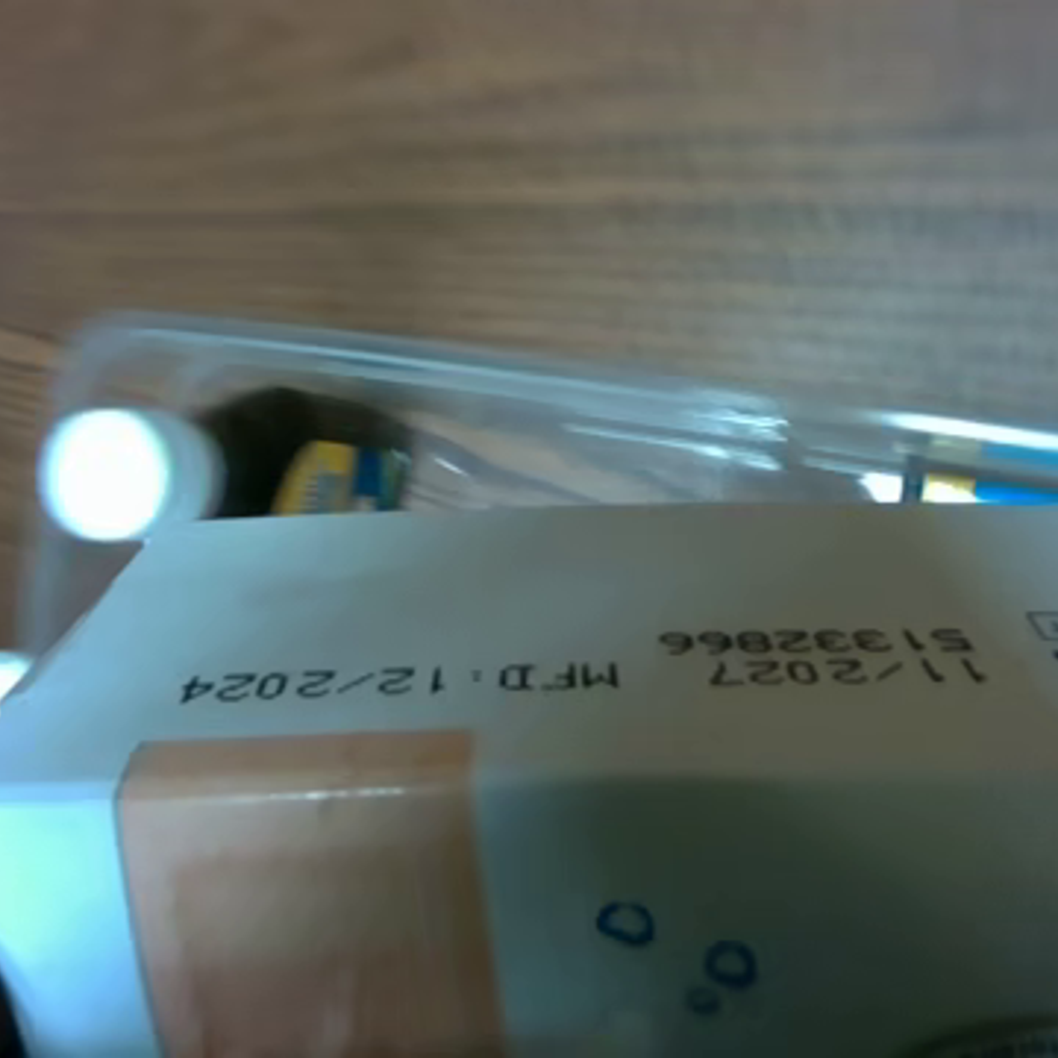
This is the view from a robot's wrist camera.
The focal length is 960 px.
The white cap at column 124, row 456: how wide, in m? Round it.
~0.04 m

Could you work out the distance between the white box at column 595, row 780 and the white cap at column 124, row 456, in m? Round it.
~0.19 m

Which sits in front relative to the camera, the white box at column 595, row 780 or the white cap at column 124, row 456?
the white box

